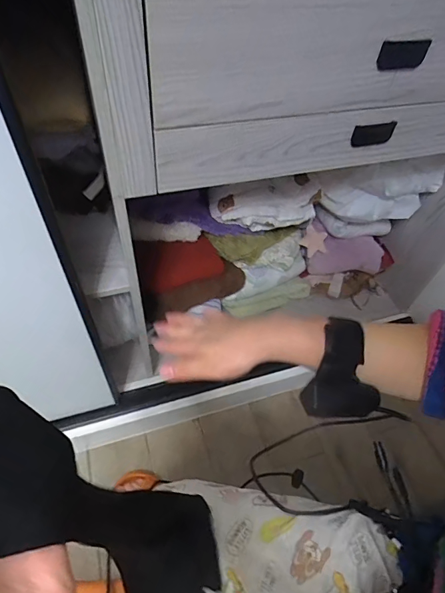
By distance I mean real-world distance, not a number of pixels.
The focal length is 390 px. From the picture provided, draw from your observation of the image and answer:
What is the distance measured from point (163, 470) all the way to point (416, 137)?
0.916 metres

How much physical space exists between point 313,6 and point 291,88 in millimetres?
86

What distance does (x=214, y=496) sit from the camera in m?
0.513

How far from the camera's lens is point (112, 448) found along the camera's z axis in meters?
1.002

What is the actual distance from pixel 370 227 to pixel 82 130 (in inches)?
31.13

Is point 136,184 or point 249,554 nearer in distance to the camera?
point 249,554

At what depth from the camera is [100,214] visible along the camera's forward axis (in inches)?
32.18

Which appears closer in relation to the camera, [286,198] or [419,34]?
[419,34]

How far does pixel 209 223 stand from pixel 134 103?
490mm

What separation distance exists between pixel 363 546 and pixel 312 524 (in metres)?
0.059

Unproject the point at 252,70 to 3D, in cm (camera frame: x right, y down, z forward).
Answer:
(3.7, -27.6, 47.2)

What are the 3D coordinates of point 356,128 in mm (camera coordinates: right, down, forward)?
(204, -255, 586)

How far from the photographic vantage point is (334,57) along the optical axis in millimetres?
485

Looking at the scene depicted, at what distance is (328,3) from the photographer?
1.434 feet

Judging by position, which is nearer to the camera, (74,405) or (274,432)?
(74,405)

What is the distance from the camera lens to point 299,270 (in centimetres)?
114.2

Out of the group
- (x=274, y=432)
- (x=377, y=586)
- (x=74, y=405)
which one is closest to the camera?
(x=377, y=586)

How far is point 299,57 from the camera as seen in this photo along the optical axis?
47.0cm

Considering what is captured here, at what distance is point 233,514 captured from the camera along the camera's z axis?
488mm

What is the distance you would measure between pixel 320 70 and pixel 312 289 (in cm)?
77.3

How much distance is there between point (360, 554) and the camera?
429mm

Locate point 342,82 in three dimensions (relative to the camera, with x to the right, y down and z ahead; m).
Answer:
(0.160, -0.285, 0.515)

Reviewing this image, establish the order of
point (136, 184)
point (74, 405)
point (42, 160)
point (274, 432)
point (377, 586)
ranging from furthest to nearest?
point (274, 432), point (74, 405), point (42, 160), point (136, 184), point (377, 586)
